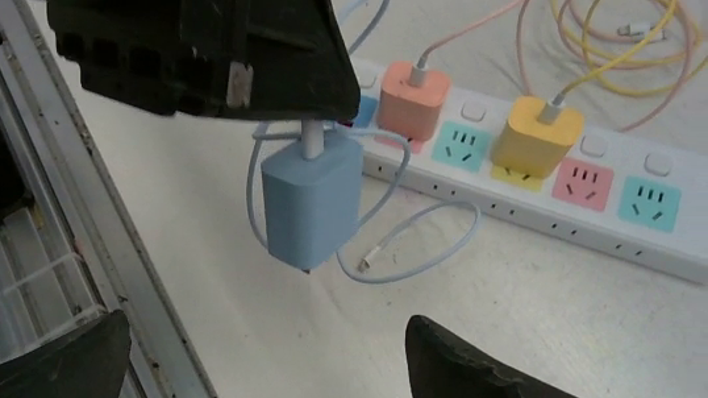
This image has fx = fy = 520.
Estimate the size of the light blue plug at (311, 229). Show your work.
True span ≈ 4.7 cm
Opposite edges: (311, 160), (311, 269)
Span in the image = 269 - 160 = 109 px
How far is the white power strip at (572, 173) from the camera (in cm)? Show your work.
True span ≈ 8.0 cm
Opposite edges: (553, 234), (587, 126)
Span in the image = √((587 - 553)² + (234 - 126)²) = 113 px
Distance = focal length × true span / span in the image = 520 × 8.0 / 113 = 36.8 cm
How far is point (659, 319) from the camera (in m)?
0.338
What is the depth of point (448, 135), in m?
0.365
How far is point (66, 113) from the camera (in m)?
0.453
